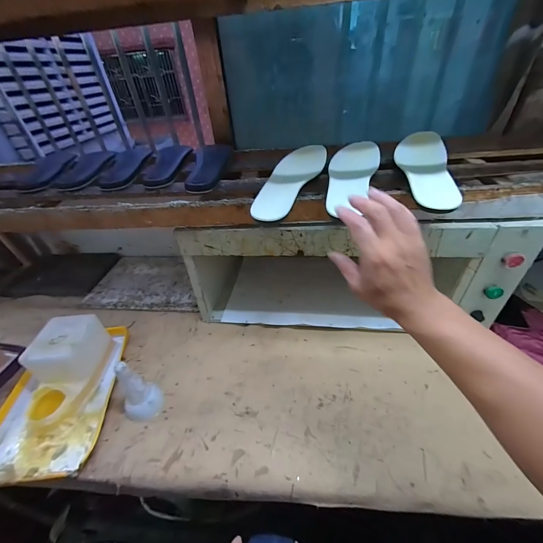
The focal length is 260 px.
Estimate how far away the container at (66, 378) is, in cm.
55.1
